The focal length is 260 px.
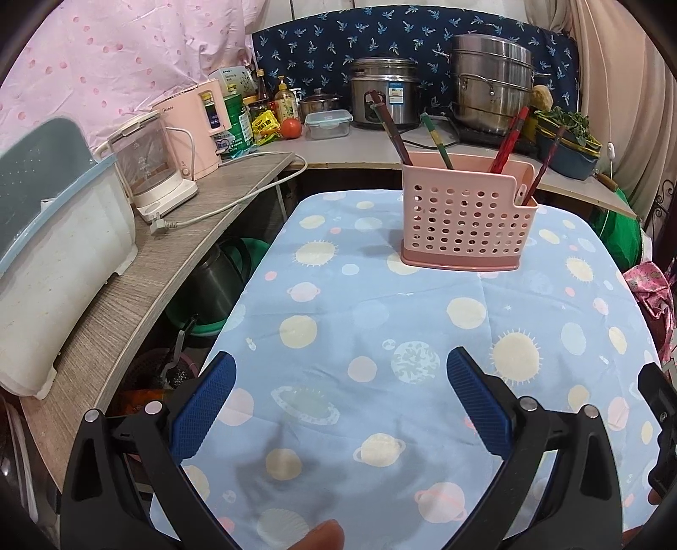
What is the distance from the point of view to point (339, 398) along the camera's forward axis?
9.23 inches

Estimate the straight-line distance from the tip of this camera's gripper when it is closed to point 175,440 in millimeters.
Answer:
92

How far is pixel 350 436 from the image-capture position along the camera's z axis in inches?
8.08

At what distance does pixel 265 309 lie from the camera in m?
0.33

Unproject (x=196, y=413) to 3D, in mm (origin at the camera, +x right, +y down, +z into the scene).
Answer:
(-49, 47, 69)

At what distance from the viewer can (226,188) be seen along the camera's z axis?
0.48 m

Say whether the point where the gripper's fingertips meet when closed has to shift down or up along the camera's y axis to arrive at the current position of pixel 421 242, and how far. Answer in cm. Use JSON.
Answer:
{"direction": "up", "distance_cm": 7.7}

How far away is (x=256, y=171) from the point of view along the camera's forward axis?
1.705 feet

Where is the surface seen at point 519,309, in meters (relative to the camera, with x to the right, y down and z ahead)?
(0.227, 0.044, 0.270)

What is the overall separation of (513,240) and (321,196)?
393 mm

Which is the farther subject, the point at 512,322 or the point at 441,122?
the point at 441,122

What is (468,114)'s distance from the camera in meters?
0.61

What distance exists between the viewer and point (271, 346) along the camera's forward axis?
28.6 cm

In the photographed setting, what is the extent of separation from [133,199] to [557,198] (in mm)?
1031

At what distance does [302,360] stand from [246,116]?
0.73 m

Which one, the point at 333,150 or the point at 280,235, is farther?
the point at 333,150

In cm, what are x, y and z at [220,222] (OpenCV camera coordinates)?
(-18.8, -8.3, 37.7)

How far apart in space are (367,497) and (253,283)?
31.2cm

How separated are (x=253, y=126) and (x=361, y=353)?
0.91 meters

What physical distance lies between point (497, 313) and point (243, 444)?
0.32 m

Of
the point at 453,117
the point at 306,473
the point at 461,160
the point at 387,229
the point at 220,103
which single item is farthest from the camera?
the point at 453,117

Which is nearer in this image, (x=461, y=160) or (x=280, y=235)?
(x=461, y=160)

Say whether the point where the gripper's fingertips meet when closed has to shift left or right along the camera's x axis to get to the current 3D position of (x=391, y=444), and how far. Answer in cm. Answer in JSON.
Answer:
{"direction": "right", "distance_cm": 4.7}

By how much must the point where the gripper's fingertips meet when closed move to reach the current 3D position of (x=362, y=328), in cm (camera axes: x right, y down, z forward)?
(2.6, 2.7, 16.1)

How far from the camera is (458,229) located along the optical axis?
0.30m

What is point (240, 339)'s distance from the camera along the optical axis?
0.30m

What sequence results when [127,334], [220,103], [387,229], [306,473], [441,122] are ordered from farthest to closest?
[441,122]
[220,103]
[387,229]
[127,334]
[306,473]
